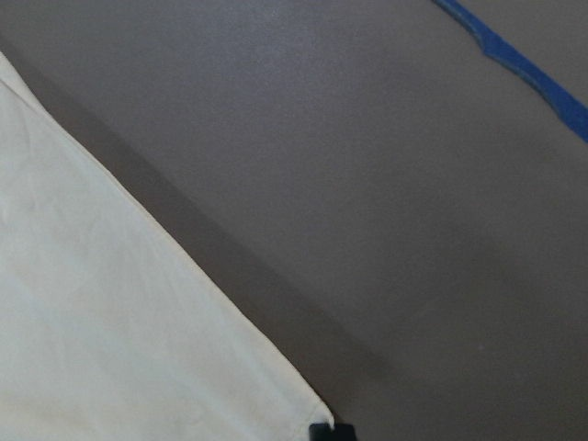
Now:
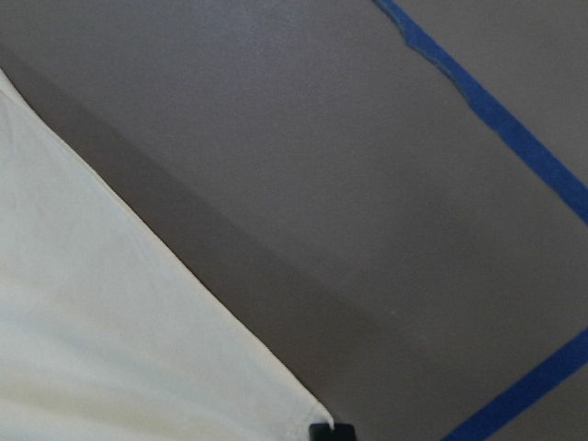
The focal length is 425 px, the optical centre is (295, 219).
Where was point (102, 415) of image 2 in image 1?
out of view
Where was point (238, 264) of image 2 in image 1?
[302, 291]
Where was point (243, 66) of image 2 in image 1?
[304, 82]
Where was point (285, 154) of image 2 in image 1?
[352, 173]
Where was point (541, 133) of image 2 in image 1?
out of view
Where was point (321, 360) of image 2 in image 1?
[397, 400]
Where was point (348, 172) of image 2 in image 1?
[423, 191]
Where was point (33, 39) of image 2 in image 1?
[85, 60]
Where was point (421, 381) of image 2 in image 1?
[515, 427]
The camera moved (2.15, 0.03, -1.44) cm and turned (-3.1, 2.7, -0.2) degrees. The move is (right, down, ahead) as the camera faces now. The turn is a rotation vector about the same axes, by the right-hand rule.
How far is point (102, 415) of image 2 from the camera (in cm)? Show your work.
Same point in image 1: out of view, so can't triangulate
Depth ~ 19.6 cm
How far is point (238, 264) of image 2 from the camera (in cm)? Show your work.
Same point in image 1: (302, 291)
Lens distortion: small
Corrected for the turn = (302, 291) rotated by (3.1, -2.7, 0.2) degrees = (282, 268)
Parallax in x = 282 - 238 = 44 px
Pixels from centre = 282 - 295 = -13 px
Depth = (focal length * move right - pixels from centre * move ahead) / parallax = (425 * 2.15 - (-13) * (-1.44)) / 44 = (913.75 - 18.72) / 44 = 895.03 / 44 = 20.3 cm
